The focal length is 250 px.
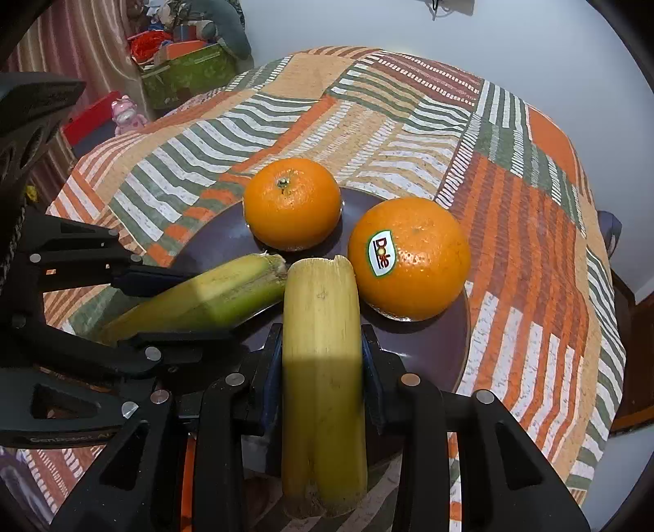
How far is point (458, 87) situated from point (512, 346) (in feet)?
1.391

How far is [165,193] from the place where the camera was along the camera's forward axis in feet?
0.757

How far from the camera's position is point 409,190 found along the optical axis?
201mm

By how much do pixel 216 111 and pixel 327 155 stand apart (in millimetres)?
203

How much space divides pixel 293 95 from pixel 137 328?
1.192ft

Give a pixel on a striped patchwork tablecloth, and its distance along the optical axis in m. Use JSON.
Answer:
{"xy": [511, 245], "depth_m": 0.166}

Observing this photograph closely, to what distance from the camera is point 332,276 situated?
0.109 m

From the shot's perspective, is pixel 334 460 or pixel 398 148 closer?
pixel 334 460

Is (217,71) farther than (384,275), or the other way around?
(217,71)

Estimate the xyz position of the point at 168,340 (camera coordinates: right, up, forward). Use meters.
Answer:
(-0.064, -0.029, 0.091)

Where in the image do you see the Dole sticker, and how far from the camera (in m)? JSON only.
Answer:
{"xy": [381, 253], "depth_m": 0.111}

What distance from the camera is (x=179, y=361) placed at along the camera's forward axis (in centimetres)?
9.0

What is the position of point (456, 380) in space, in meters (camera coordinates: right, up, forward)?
(0.071, -0.057, 0.109)

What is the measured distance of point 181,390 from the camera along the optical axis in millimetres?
119

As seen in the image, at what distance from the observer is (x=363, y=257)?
0.118 m

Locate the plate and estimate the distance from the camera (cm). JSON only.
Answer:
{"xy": [429, 352], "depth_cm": 12.7}

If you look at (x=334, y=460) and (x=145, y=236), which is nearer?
(x=334, y=460)

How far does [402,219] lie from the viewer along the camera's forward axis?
0.114m

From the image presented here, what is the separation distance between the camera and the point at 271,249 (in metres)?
0.172

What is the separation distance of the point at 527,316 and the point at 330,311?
0.151 meters
